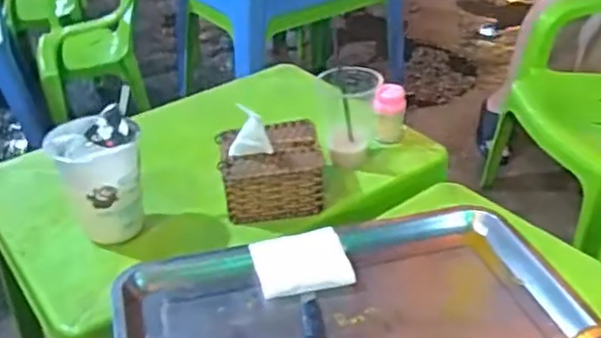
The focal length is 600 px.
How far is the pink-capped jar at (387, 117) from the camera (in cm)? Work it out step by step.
Edges: (392, 83), (385, 144)
Real span ≈ 9.1 cm
Span in the image = √((392 - 385)² + (144 - 83)²) = 61 px
Depth = focal length × real span / span in the image = 600 × 9.1 / 61 = 89.5 cm
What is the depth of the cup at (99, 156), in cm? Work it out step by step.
Edges: (78, 118), (135, 237)
Real span ≈ 16.5 cm
Span in the image = √((135 - 78)² + (237 - 118)²) = 132 px
Depth = focal length × real span / span in the image = 600 × 16.5 / 132 = 75.0 cm
